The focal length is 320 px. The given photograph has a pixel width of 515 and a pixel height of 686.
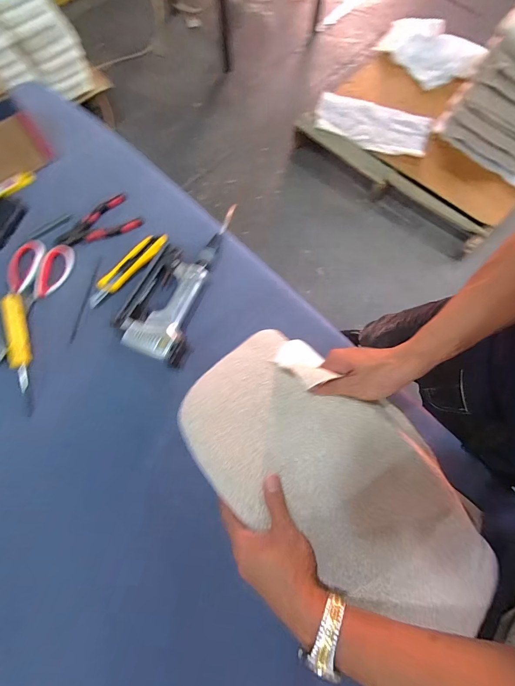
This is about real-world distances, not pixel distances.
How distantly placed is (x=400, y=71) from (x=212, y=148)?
1024 millimetres

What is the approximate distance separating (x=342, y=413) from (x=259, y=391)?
0.346 feet

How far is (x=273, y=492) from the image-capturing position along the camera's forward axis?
34.7cm

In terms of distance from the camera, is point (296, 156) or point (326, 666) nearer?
point (326, 666)

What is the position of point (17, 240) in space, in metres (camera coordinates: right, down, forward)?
(-0.444, -0.190, 0.589)

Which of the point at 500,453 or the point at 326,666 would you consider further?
the point at 500,453

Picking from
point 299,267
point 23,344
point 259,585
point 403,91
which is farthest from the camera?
point 403,91

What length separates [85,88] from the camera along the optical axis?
161.5cm

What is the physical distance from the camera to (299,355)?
433 millimetres

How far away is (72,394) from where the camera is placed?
1.667 ft

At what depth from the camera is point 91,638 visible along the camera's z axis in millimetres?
524

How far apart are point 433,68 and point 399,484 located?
2.115m

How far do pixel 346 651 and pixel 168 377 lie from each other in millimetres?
392

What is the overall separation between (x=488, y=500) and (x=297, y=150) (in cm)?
170.3

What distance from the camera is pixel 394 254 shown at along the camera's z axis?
1.450 metres

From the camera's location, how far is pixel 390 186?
1.465 m

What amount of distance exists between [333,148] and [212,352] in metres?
1.413

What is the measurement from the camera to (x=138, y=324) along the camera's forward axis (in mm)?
508

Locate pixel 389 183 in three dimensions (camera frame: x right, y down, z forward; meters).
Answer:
(0.608, -0.732, 1.461)

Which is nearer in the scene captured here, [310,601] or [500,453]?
[310,601]

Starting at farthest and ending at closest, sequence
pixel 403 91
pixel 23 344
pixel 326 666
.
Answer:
pixel 403 91 → pixel 23 344 → pixel 326 666

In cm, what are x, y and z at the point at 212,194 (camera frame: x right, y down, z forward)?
(-21.6, -71.7, 154.1)

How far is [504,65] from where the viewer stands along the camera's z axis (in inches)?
47.07
